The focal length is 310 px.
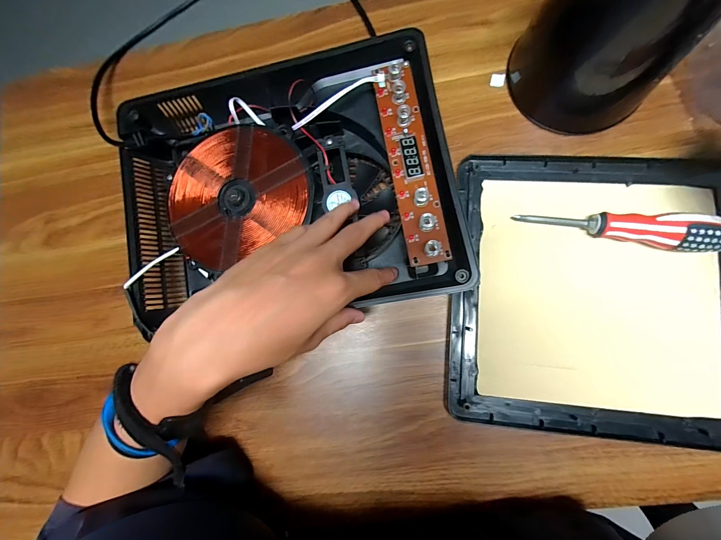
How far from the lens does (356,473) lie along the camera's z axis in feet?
1.063

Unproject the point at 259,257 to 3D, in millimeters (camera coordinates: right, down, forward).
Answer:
(-72, -9, 220)

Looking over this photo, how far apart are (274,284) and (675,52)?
379mm

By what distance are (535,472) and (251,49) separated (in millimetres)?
576

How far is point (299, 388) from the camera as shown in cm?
34.1

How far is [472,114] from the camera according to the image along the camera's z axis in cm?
35.6

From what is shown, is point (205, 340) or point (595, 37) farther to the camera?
point (595, 37)

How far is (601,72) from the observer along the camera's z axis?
295 mm

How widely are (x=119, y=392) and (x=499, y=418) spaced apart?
324 millimetres

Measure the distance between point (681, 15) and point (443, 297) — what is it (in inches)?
11.49

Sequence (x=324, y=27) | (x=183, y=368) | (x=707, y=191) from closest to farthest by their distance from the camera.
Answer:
(x=183, y=368)
(x=707, y=191)
(x=324, y=27)

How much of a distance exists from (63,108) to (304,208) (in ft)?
1.238

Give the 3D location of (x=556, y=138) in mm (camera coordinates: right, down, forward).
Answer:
(216, -145, 341)

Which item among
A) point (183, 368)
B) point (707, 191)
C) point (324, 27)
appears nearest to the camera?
point (183, 368)

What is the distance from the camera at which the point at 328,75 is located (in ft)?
1.133

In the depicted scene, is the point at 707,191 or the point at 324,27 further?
the point at 324,27

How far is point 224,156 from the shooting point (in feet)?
1.063

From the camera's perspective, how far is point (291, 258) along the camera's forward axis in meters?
0.220

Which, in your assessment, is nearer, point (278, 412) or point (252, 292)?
point (252, 292)

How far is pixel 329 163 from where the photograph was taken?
1.048 feet

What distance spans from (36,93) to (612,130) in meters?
0.690

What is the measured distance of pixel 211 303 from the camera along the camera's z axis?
0.616 feet

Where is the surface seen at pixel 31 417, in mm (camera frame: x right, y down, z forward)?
(-394, 177, 369)
